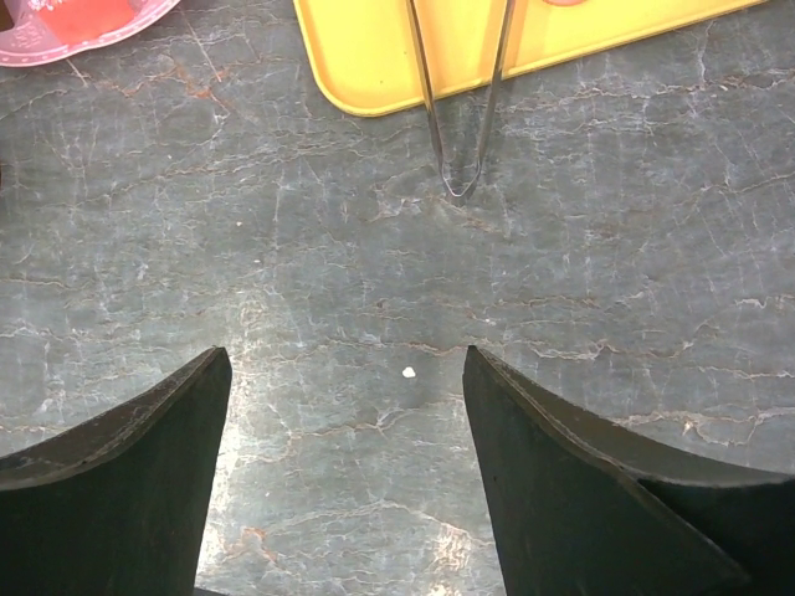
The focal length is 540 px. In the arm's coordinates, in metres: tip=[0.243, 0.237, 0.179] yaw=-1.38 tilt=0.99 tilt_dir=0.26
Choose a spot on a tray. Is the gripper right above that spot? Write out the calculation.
Tray: pixel (357, 30)
Where the gripper would land: (380, 359)
Error right in the picture ≈ -0.011 m
Error up in the picture ≈ 0.200 m
Picture right, in the arm's axes = (cos(yaw), sin(yaw)) = (cos(-1.38), sin(-1.38)) = (0.190, -0.982)
Picture up, in the arm's axes = (-sin(yaw), cos(yaw)) = (0.982, 0.190)
Move = error right × picture right + error up × picture up = -0.011 × (0.190, -0.982) + 0.200 × (0.982, 0.190) = (0.194, 0.049) m
Target = tip + move = (0.243, 0.237) + (0.194, 0.049) = (0.437, 0.286) m
Length of the move = √(0.194² + 0.049²) = 0.200 m
Lined up (within 0.02 m)? 0.200 ≥ 0.02, so no
